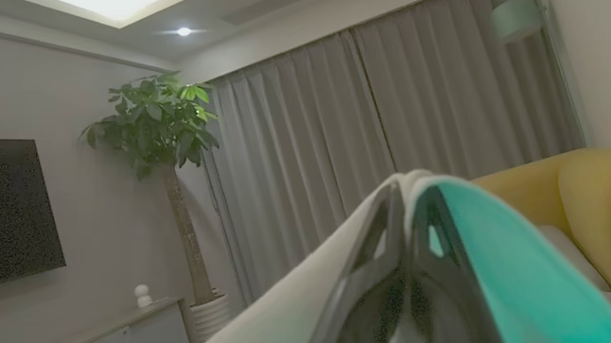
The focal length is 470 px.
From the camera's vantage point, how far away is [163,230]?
3569 millimetres

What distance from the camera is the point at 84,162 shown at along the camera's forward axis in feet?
10.494

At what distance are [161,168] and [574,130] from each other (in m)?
3.023

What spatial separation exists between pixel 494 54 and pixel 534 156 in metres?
0.830

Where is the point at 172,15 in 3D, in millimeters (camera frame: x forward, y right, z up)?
(3582, -935, 1125)

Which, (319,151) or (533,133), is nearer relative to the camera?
(533,133)

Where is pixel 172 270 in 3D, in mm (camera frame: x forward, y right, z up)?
(3527, -904, -693)

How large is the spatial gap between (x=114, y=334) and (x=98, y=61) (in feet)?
6.329

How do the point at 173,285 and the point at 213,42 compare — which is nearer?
the point at 173,285

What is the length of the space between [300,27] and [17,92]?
6.262 feet

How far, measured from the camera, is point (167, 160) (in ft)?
11.437

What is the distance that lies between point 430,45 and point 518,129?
36.94 inches

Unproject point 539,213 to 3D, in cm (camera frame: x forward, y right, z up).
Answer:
(228.5, 122.5, -22.5)

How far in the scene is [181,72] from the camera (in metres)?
4.234

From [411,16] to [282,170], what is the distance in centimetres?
161.9

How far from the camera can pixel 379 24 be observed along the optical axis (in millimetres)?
3629

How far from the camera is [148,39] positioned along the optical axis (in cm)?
388.3

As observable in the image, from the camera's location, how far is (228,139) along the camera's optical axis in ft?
13.508

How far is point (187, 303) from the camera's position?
3119 mm

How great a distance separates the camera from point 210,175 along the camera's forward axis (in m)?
4.178

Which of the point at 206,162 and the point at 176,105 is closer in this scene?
the point at 176,105
